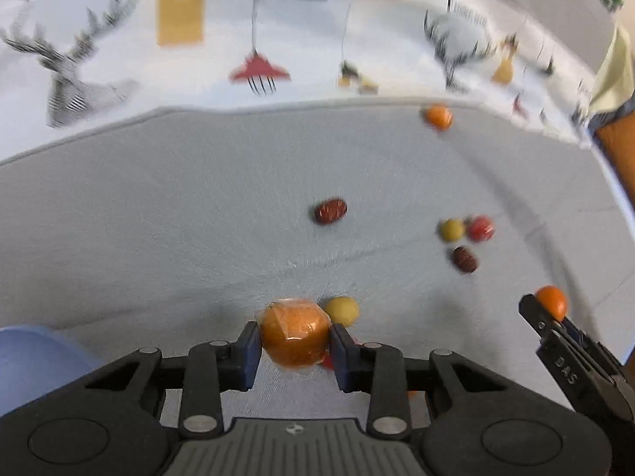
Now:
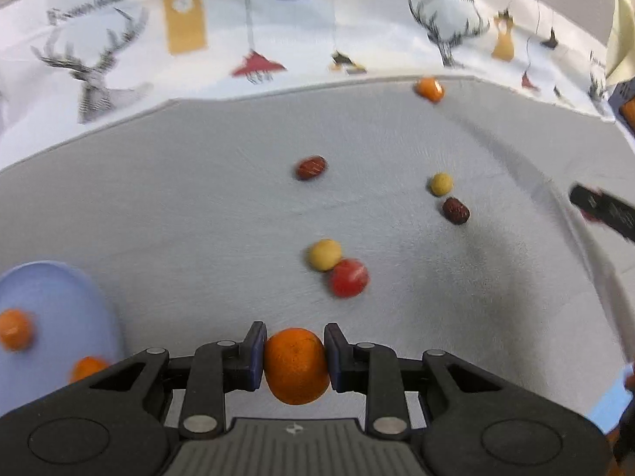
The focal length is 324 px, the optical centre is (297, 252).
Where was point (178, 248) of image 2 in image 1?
[188, 307]
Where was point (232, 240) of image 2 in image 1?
[250, 299]
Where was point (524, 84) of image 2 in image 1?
[515, 108]
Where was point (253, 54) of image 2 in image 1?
[255, 56]
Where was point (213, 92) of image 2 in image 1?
[210, 99]
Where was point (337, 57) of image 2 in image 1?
[345, 69]
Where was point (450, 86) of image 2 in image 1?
[455, 114]
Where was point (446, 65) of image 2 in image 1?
[448, 86]
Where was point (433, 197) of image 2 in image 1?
[444, 245]
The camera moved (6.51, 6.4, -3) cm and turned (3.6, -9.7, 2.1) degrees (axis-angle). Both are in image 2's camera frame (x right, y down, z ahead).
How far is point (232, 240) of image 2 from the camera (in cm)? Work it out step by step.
Match in image 1: (250, 299)
Lens distortion: small
Corrected for the turn = (250, 299) rotated by (-3.6, 9.7, -2.1) degrees = (307, 320)
Disparity in y = 320 - 240 = 80 px
Pixels from centre = 320 - 252 = 68 px
Depth = (focal length * move down - pixels from centre * move ahead) / disparity = (324 * 6.4 - 68 * (-3)) / 80 = (2073.6 - (-204)) / 80 = 2277.6 / 80 = 28.5 cm
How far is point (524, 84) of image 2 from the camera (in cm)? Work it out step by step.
Match in image 1: (515, 108)
Lens distortion: too large to triangulate
Estimated depth ≈ 51.7 cm
